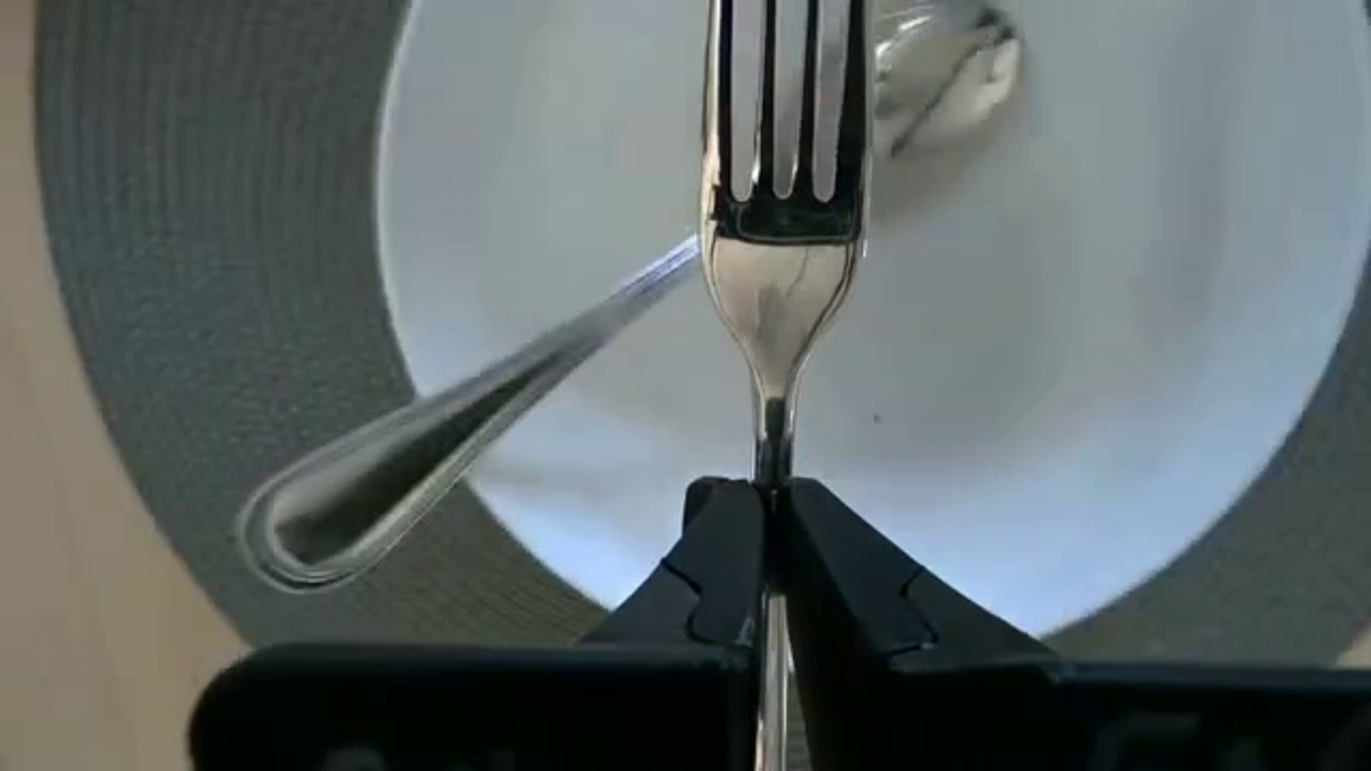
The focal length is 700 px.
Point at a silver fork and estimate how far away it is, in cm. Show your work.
Location: (782, 232)
Opposite edges: (702, 243), (864, 248)
Apparent size = sqrt((864 - 702)^2 + (248 - 243)^2) = 162 px
Actual size: about 2.4 cm
Distance = focal length * actual size / apparent size = 700 * 2.4 / 162 = 10.4 cm
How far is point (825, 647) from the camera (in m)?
0.069
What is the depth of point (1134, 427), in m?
0.180
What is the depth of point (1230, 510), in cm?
18.0
